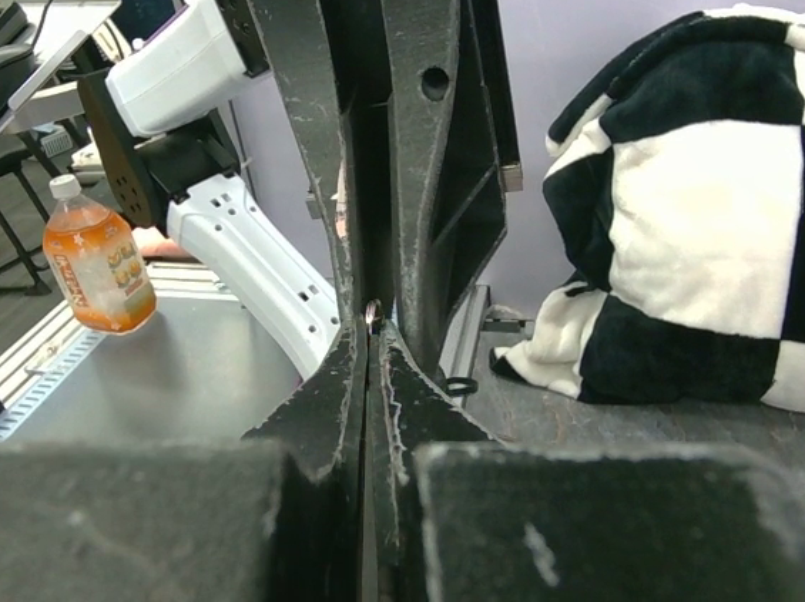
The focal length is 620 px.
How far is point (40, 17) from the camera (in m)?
0.484
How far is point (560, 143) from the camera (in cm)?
56.1
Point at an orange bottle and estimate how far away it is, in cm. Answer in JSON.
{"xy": [91, 252], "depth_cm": 70.8}
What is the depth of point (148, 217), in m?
0.481
